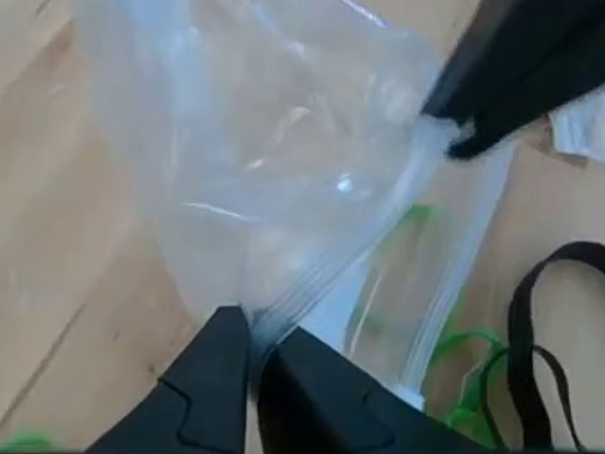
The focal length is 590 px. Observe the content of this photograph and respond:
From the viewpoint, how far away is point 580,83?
10.7 cm

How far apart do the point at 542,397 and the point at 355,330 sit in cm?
7.3

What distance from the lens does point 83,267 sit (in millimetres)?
226

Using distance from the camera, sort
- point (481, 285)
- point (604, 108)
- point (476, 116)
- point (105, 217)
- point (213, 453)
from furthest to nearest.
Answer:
point (604, 108) → point (481, 285) → point (105, 217) → point (476, 116) → point (213, 453)

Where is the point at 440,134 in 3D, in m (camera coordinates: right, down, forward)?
(0.024, -0.017, 0.111)

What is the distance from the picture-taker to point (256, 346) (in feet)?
0.303

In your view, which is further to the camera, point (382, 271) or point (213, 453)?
point (382, 271)

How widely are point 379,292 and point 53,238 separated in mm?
137

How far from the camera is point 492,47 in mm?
107

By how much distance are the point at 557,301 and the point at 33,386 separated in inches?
8.45

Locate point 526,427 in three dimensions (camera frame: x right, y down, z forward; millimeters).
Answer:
(81, 75, 230)

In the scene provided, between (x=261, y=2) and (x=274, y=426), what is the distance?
279 millimetres

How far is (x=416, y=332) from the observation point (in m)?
0.243

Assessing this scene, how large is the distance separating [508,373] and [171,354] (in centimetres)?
13.1

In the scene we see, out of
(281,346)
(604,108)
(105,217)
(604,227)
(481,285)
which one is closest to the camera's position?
(281,346)

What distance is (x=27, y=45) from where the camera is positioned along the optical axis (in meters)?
0.278

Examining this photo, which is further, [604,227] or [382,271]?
[604,227]

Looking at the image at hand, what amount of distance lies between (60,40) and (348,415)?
0.278 m

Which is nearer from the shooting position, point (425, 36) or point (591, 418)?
point (591, 418)

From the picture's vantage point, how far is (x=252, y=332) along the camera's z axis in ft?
0.312

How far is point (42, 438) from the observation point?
191 millimetres

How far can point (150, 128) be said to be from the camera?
26.7 cm

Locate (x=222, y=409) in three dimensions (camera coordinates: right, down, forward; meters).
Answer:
(-0.009, 0.021, 0.066)
